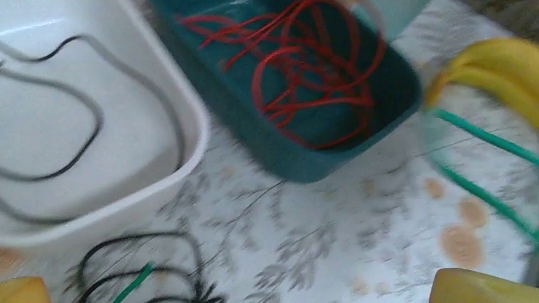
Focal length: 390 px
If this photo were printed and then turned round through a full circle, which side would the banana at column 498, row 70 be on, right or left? right
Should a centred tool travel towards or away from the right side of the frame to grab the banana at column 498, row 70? towards
